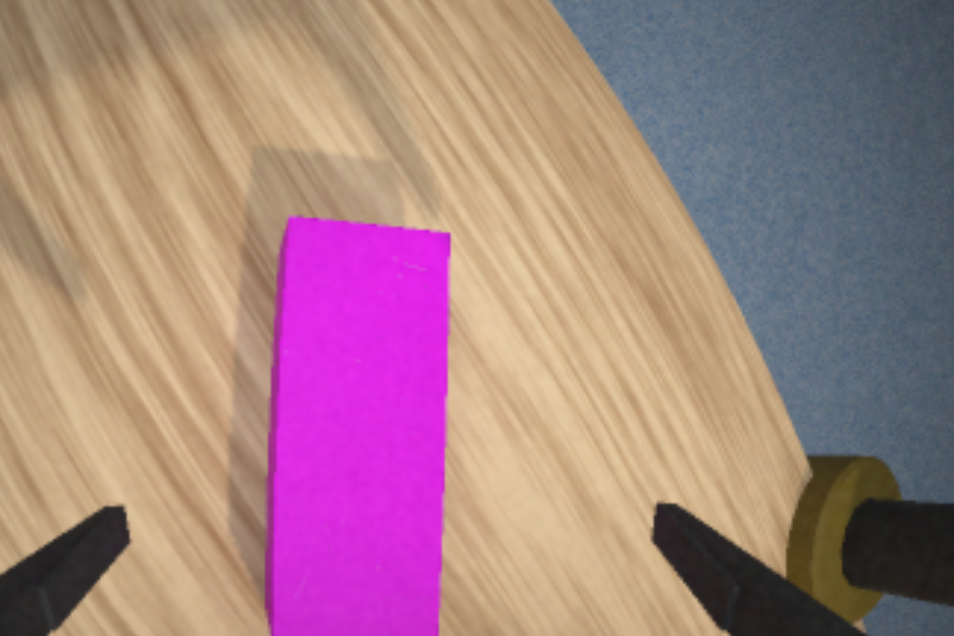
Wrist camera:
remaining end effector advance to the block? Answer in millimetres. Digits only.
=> 52
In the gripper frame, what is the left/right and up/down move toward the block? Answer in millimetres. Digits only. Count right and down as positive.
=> [-9, -4]
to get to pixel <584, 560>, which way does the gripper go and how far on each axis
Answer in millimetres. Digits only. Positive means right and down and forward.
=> [73, 64, 97]
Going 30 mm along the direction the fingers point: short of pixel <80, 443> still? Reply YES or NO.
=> YES
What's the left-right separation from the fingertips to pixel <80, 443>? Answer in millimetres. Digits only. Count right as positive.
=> -102
